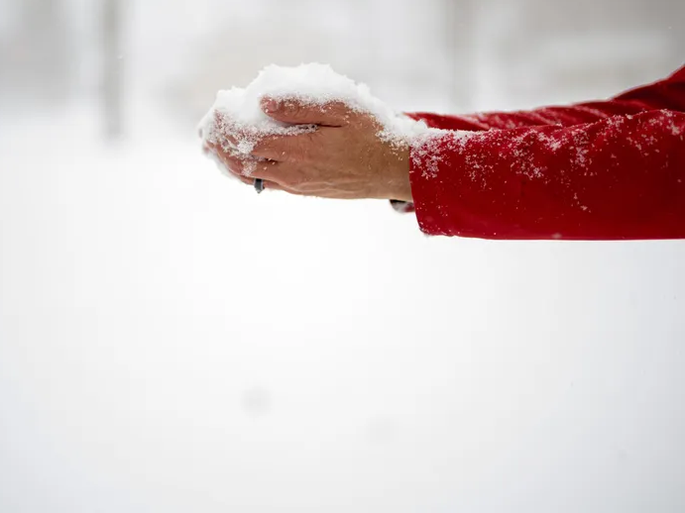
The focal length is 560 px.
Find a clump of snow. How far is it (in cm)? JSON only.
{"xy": [301, 87], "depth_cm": 44.8}
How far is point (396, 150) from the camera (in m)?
0.442
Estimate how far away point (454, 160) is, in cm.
41.2
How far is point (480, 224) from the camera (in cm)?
41.8
